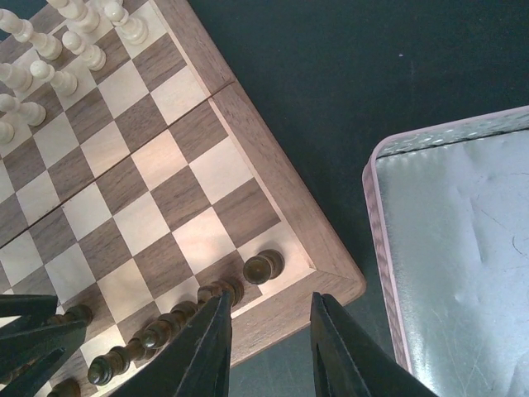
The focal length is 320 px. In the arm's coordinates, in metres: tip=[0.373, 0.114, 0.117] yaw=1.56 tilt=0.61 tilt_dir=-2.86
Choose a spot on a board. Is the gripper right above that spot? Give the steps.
Board: pixel (153, 179)
Spot straight below the gripper: (300, 279)
Offset right in the picture ≈ -0.091 m
Offset up in the picture ≈ 0.059 m
Picture right, in the arm's axes = (cos(yaw), sin(yaw)) = (cos(1.56), sin(1.56)) = (0.011, 1.000)
Picture up, in the arm's axes = (-sin(yaw), cos(yaw)) = (-1.000, 0.011)
Move = offset right · picture right + offset up · picture up = -0.091 · (0.011, 1.000) + 0.059 · (-1.000, 0.011) = (-0.060, -0.090) m
Target = tip + move = (0.373, 0.114) + (-0.060, -0.090) = (0.313, 0.024) m
Distance to move = √((-0.060)² + (-0.090)²) = 0.108 m
Lined up (within 0.02 m)? 0.108 ≥ 0.02, so no
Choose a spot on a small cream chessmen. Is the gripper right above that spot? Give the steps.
Small cream chessmen: pixel (94, 57)
Spot straight below the gripper: (300, 279)
Offset right in the picture ≈ -0.133 m
Offset up in the picture ≈ 0.143 m
Picture right, in the arm's axes = (cos(yaw), sin(yaw)) = (cos(1.56), sin(1.56)) = (0.011, 1.000)
Picture up, in the arm's axes = (-sin(yaw), cos(yaw)) = (-1.000, 0.011)
Move = offset right · picture right + offset up · picture up = -0.133 · (0.011, 1.000) + 0.143 · (-1.000, 0.011) = (-0.144, -0.131) m
Target = tip + move = (0.373, 0.114) + (-0.144, -0.131) = (0.229, -0.017) m
Distance to move = √((-0.144)² + (-0.131)²) = 0.195 m
Lined up (within 0.02 m)? 0.195 ≥ 0.02, so no
